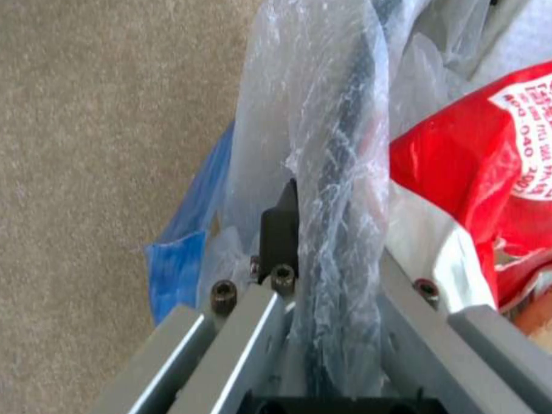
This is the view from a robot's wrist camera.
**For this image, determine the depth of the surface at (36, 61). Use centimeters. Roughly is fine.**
Roughly 33 cm.

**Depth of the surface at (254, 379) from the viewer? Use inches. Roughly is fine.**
Close to 3 in.

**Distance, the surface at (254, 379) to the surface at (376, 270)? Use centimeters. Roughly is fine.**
Around 4 cm.

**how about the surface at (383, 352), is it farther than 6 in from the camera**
no

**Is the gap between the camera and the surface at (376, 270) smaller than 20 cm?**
yes

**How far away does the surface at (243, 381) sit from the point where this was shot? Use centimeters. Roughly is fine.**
Roughly 7 cm from the viewpoint.

